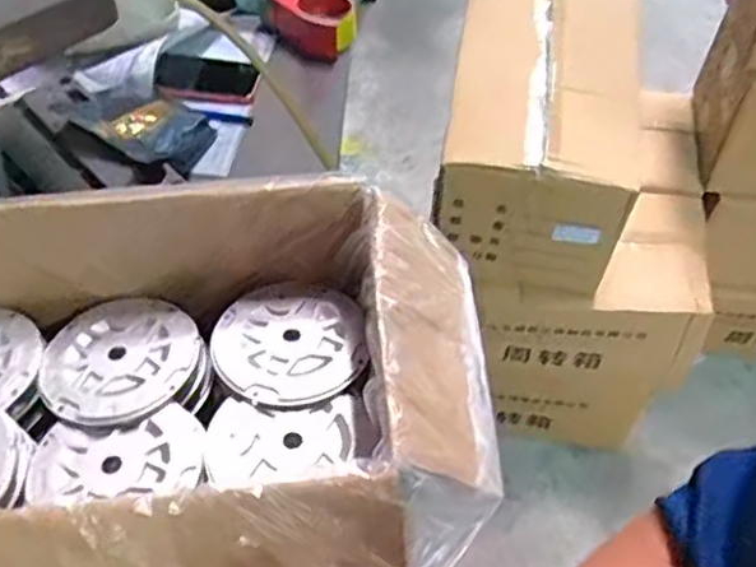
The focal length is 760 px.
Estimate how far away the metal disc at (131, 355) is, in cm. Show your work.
Edge pixels: (41, 363), (201, 363)
Actual span ≈ 14.1 cm
Span in the image = 201 - 41 = 160 px
Depth = focal length * actual span / span in the image = 760 * 14.1 / 160 = 67.0 cm
